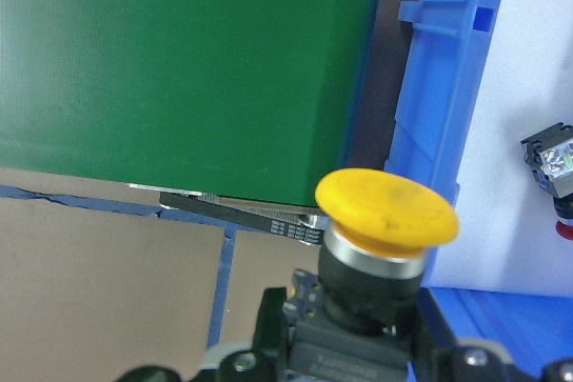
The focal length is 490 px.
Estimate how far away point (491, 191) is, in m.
0.363
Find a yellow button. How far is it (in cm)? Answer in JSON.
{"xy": [388, 214], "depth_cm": 14.5}
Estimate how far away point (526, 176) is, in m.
0.362
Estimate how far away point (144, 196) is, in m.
0.379
